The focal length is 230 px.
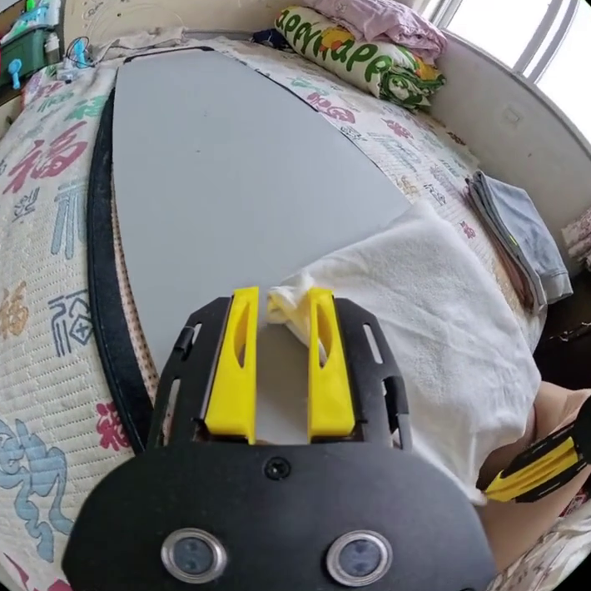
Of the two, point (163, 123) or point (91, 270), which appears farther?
point (163, 123)

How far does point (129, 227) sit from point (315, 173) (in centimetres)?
35.5

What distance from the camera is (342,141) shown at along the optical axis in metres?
0.531

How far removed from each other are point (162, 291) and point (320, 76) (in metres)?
1.429

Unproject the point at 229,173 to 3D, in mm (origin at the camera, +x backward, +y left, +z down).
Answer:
(-373, 117, -218)

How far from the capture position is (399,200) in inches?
18.30

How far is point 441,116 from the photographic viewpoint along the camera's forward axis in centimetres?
122.7

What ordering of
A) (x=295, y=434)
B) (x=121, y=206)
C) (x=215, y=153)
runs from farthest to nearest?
(x=215, y=153)
(x=121, y=206)
(x=295, y=434)

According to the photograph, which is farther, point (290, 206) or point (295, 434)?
point (290, 206)

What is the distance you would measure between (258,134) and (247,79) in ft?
1.559

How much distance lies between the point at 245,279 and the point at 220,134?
0.368m

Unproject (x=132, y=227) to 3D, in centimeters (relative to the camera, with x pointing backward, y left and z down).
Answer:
(-28.3, 23.8, -9.8)

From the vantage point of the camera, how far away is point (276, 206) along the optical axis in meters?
0.365

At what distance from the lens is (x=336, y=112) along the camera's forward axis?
0.673 m

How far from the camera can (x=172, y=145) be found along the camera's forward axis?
37.5 centimetres

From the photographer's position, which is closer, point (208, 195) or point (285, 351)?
point (285, 351)

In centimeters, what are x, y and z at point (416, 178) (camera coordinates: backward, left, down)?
(-60.4, -37.2, -35.0)

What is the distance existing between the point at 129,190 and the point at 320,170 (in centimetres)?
36.6

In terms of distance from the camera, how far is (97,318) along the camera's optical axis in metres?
0.229

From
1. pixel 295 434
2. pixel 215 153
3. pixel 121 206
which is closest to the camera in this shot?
pixel 295 434

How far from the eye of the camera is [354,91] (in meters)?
0.973

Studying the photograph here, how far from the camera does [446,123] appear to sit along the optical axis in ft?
4.036

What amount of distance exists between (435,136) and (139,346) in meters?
1.610
